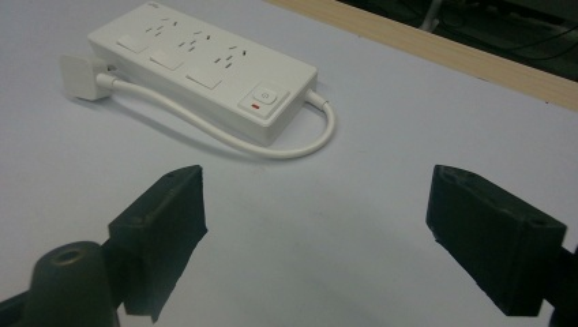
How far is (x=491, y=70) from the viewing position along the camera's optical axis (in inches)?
14.01

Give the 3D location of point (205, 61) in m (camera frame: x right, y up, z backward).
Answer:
(-0.076, 0.092, -0.269)

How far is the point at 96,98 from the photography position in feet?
0.85

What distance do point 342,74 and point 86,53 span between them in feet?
0.89

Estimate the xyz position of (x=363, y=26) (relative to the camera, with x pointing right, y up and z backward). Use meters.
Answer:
(0.101, 0.185, -0.400)

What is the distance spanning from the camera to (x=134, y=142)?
9.64 inches

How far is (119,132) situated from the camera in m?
0.25

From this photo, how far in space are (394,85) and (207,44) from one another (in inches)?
7.43

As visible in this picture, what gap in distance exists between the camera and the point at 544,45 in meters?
1.47

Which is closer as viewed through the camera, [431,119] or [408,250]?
[408,250]

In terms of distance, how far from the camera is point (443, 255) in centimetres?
19.9

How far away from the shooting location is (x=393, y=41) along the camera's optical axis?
38.2cm

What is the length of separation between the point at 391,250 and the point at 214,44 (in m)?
0.24

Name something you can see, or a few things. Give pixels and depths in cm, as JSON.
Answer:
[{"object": "strip", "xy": [206, 70], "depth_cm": 26.2}]

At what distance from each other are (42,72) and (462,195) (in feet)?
1.22

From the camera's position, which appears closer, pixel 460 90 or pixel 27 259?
pixel 27 259

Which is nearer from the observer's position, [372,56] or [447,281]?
[447,281]

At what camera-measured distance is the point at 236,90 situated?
0.25 m
